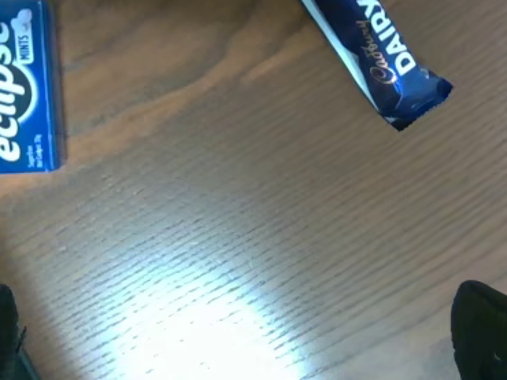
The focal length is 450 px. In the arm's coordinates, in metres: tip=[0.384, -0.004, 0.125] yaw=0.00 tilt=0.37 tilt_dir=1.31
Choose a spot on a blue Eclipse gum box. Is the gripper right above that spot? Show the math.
Blue Eclipse gum box: at (4, 25)
Spot straight below the gripper: (203, 203)
Error right in the picture ≈ -0.087 m
Error up in the picture ≈ 0.084 m
Picture right, in the arm's axes = (cos(yaw), sin(yaw)) = (cos(0.00), sin(0.00)) = (1.000, 0.000)
Picture up, in the arm's axes = (-sin(yaw), cos(yaw)) = (0.000, 1.000)
Move = error right × picture right + error up × picture up = -0.087 × (1.000, 0.000) + 0.084 × (0.000, 1.000) = (-0.087, 0.084) m
Target = tip + move = (0.384, -0.004) + (-0.087, 0.084) = (0.297, 0.080) m
Length of the move = √((-0.087)² + 0.084²) = 0.121 m
Lined up (within 0.02 m)? 0.121 ≥ 0.02, so no
